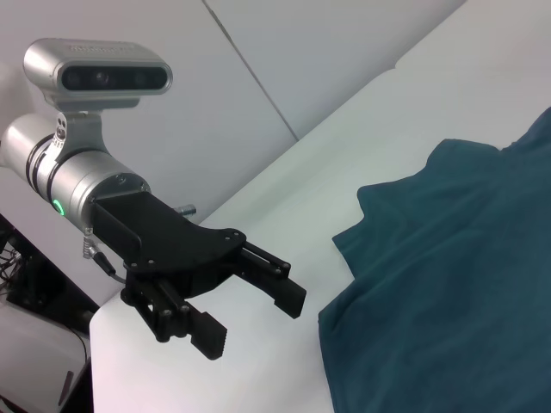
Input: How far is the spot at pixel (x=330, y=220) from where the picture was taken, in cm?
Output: Looks like 56.8 centimetres.
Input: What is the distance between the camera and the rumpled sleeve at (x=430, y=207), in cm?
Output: Maybe 47.0 centimetres.
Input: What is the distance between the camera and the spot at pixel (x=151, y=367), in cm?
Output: Estimated at 55.8 centimetres.
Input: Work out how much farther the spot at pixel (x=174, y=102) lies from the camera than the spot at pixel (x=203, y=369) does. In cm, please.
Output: Roughly 27.1 centimetres.
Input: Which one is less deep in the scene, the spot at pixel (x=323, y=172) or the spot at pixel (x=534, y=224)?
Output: The spot at pixel (x=534, y=224), by the look of it.
